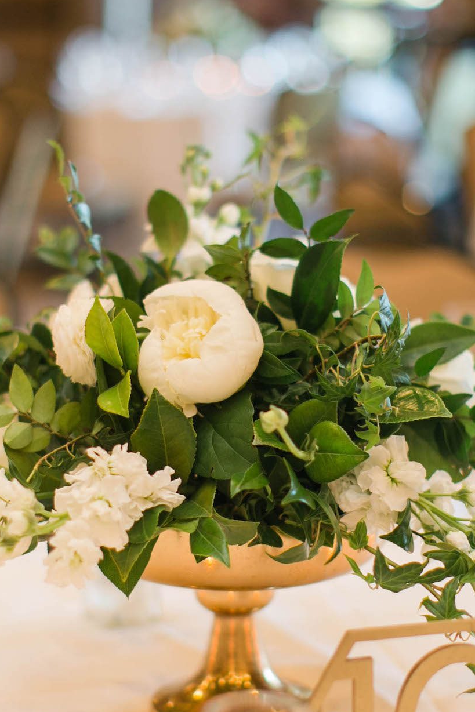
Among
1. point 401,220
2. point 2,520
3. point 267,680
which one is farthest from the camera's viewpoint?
point 401,220

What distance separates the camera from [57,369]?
40.2 inches

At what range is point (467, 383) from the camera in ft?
3.32

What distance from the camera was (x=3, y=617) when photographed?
1272mm

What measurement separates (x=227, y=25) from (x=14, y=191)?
272 cm

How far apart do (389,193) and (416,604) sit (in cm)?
489

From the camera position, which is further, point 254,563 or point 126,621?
point 126,621

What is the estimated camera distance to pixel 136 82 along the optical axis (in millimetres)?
7307

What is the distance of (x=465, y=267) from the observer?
2463mm

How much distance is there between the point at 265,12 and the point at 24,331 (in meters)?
9.87

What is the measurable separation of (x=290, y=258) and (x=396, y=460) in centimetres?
22

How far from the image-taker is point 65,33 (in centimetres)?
1116

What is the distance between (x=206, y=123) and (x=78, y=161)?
0.82 m

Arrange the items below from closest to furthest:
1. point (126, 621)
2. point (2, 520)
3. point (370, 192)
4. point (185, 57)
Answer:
point (2, 520) → point (126, 621) → point (370, 192) → point (185, 57)

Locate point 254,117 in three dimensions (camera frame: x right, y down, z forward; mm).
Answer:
(95, -1360, 7223)

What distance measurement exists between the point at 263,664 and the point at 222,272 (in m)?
0.34

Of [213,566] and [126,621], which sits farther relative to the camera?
[126,621]

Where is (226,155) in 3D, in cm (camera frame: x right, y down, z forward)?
(-6, -112, 703)

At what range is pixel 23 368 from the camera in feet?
3.45

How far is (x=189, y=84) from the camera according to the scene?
7.19 meters

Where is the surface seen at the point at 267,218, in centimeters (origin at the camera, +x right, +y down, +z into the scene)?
(3, -13, 115)

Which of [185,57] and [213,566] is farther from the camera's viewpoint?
[185,57]

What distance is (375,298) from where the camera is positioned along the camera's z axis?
39.1 inches
